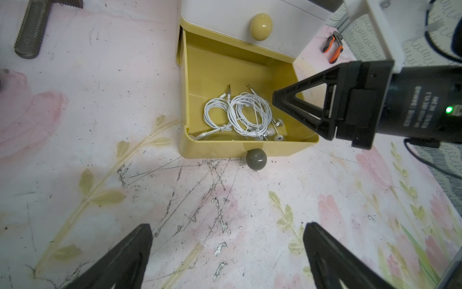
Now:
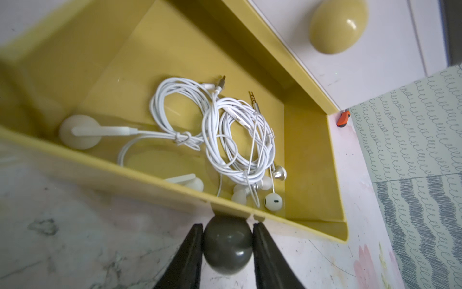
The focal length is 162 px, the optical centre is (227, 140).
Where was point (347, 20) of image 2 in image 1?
[262, 25]
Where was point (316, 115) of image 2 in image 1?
[285, 66]
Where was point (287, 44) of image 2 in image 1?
[248, 41]
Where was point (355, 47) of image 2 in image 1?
[279, 27]
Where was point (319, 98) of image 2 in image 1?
[279, 57]
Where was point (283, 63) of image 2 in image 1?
[250, 49]
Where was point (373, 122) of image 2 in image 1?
[375, 43]
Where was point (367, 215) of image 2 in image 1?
hidden
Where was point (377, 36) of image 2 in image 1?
[285, 19]
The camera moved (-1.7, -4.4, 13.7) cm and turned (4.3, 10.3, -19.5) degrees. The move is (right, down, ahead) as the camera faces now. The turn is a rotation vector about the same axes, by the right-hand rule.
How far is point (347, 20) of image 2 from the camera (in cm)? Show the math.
In image 1: (262, 25)
Lens distortion: small, but non-square pixels can throw off triangulation
Estimated depth ≈ 8.4 cm
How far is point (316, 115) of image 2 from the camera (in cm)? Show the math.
In image 1: (285, 66)
Lens distortion: small
Corrected for the turn = (285, 66) rotated by (-4.3, -10.3, 19.5) degrees = (271, 100)
Shift in x = 271 - 316 = -45 px
Pixels from centre = 271 - 227 = 44 px
Depth = (focal length * move right - pixels from centre * move ahead) / shift = (162 * (-1.7) - 44 * 13.7) / (-45) = (-275.4 - 602.8) / (-45) = -878.2 / (-45) = 19.5 cm
